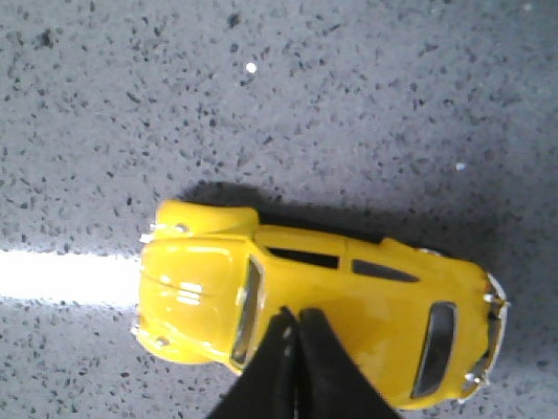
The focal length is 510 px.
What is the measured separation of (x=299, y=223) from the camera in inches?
6.46

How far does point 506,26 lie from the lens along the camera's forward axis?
0.503 ft

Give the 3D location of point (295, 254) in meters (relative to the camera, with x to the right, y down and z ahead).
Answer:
(0.004, 0.012, 0.135)

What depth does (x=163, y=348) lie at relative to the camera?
146 mm

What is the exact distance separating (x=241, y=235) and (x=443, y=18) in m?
0.09

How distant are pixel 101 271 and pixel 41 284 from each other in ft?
0.07

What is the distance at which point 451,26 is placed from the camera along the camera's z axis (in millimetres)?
155

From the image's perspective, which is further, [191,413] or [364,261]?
[191,413]

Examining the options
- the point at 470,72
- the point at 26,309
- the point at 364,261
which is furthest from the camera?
the point at 26,309

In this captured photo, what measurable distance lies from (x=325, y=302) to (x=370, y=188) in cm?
4.9

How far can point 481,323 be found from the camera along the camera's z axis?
13.6 centimetres

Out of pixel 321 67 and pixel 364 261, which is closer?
pixel 364 261

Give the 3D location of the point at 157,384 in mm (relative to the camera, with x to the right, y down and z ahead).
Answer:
(-41, 59, 175)

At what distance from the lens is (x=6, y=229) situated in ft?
0.57

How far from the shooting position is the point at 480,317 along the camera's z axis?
0.14 meters

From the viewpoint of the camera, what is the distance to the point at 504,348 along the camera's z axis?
164 millimetres

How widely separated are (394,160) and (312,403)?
0.10 meters

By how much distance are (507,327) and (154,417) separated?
12.1cm

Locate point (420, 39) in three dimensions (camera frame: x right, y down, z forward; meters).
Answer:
(0.043, -0.052, 0.156)

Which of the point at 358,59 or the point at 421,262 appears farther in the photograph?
the point at 358,59

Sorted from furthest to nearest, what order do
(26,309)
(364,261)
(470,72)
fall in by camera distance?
(26,309), (470,72), (364,261)

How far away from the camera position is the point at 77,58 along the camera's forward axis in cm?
16.7

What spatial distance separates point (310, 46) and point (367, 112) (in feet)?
0.09
